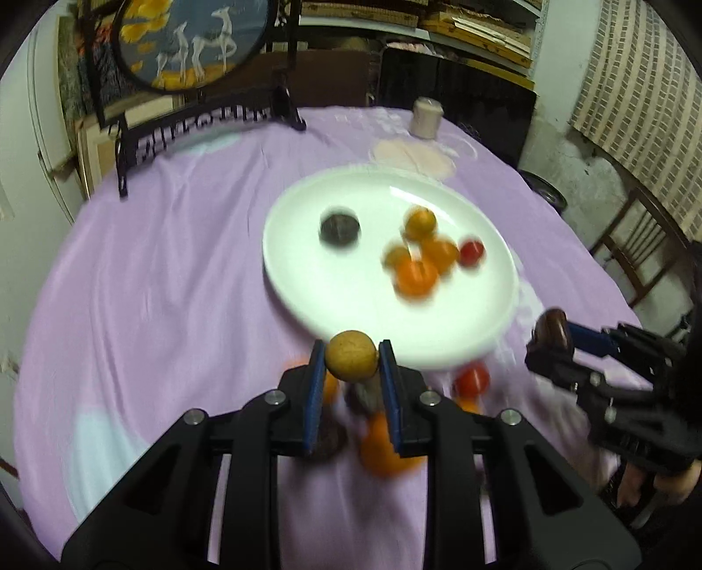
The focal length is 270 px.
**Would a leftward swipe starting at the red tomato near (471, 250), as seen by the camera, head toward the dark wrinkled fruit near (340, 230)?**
yes

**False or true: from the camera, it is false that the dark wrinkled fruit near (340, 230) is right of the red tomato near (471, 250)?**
true

